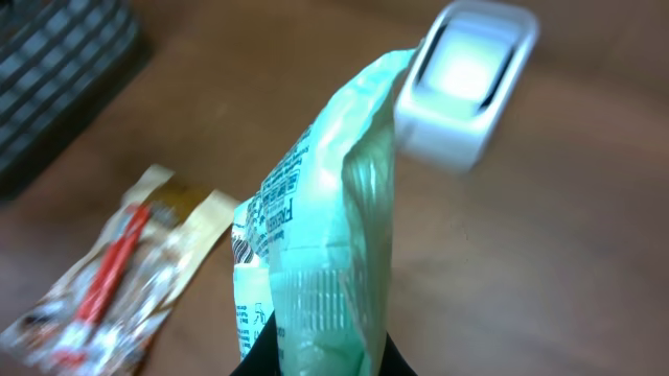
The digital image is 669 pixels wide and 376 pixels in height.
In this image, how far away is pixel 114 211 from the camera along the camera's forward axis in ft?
1.391

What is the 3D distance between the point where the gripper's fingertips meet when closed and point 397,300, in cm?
23.9

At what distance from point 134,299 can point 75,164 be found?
0.253m

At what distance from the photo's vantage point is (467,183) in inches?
13.65

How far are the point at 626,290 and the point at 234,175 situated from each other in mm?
398

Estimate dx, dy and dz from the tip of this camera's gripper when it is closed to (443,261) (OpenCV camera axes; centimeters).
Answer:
(10.6, 3.6, 22.5)

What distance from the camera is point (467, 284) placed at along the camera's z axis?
30.7cm

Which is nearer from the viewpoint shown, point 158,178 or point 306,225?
point 306,225

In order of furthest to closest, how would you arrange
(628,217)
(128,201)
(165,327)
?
1. (128,201)
2. (165,327)
3. (628,217)

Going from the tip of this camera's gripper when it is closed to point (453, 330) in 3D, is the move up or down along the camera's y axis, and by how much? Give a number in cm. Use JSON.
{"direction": "down", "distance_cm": 9.1}

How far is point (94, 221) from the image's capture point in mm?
423

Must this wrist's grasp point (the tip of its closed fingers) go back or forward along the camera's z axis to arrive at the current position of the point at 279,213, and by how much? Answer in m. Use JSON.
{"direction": "back", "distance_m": 0.023}

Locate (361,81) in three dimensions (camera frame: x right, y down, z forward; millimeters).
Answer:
(7, -24, 78)

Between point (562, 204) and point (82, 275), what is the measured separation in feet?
1.691

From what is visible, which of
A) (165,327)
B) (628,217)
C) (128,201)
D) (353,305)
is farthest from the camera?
(128,201)

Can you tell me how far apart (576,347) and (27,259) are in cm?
60.0

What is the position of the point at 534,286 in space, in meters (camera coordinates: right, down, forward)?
(0.178, 0.088, 0.296)

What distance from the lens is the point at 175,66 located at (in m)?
0.517

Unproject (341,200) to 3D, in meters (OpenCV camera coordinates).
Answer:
(0.002, 0.003, 0.064)

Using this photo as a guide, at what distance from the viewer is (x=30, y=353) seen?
1.174ft

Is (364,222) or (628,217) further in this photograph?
(628,217)

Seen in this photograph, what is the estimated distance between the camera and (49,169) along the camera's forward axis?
472 millimetres

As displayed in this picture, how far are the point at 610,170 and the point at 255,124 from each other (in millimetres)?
389

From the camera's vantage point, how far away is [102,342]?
0.323m

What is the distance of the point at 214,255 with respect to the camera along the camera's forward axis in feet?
1.216

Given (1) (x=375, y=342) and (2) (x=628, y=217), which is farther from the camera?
(2) (x=628, y=217)

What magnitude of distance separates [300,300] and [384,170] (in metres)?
0.034
